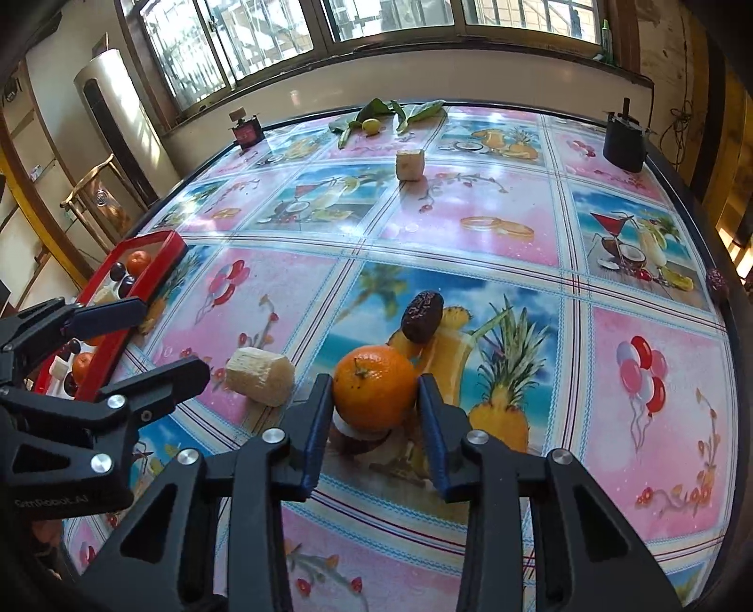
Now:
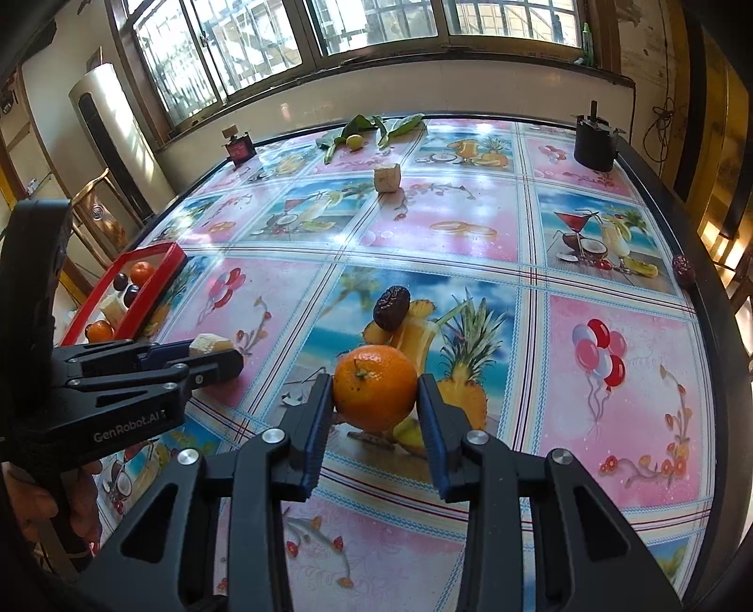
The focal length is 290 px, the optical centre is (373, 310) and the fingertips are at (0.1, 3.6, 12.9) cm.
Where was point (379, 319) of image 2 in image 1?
[408, 329]
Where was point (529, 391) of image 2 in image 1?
[573, 418]
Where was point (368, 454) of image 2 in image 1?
[394, 491]
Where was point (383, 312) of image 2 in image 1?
[414, 323]
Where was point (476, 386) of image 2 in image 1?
[517, 412]
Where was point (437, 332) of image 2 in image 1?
[474, 347]
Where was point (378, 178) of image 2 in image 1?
[401, 164]
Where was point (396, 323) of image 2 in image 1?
[427, 334]
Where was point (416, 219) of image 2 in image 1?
[444, 211]
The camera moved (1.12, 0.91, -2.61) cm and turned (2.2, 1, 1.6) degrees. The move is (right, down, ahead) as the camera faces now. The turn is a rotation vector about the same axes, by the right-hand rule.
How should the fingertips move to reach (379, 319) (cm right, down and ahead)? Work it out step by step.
Match in image 1: (408, 329)
Lens distortion: small
Corrected for the turn = (408, 329) rotated by (-2.2, -1, -1.6) degrees = (404, 339)
Parallax in x = 404 - 379 = 25 px
Pixels from centre = 404 - 373 = 31 px
Depth = (focal length × move right - pixels from centre × move ahead) / parallax = (290 × 1.12 - 31 × (-2.61)) / 25 = (324.8 - (-80.91)) / 25 = 405.71 / 25 = 16.2 cm
Right of the camera = (x - centre x) × depth / focal length = (379 - 373) × 16.2 / 290 = 0.3 cm
Down from the camera = (y - centre y) × depth / focal length = (319 - 310) × 16.2 / 290 = 0.5 cm
Offset = (right, down, depth) - fingertips = (0.3, 0.5, 16.2) - (0.1, 3.6, 12.9) = (0.2, -3.1, 3.3) cm
Would closing now pinch that exact spot? no
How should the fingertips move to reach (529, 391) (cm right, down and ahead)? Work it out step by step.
Match in image 1: (573, 418)
Lens distortion: too large to triangulate
Depth by eye ≈ 12.7 cm
Right of the camera ≈ 7.9 cm
Down from the camera ≈ 4.1 cm
Offset = (right, down, depth) - fingertips = (7.9, 4.1, 12.7) - (0.1, 3.6, 12.9) = (7.8, 0.5, -0.2) cm
Would closing now pinch that exact spot? no
